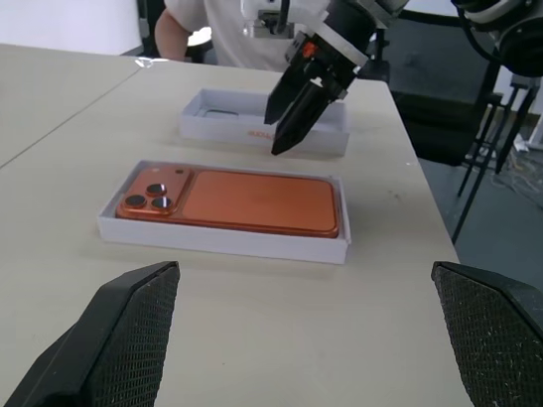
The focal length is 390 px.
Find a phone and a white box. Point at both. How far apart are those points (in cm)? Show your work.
Phone: at (196, 196), depth ~ 29.3 cm
White box: at (154, 233), depth ~ 27.1 cm
Offset across the image ~ 3.8 cm
Depth offset = 29.3 - 27.1 = 2.2 cm
Straight-line distance = sqrt(offset across the image**2 + depth offset**2) = sqrt(3.8**2 + 2.2**2) = 4.4 cm
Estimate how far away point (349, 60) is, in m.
0.32
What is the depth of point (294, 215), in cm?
28.1
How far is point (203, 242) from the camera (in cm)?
27.2
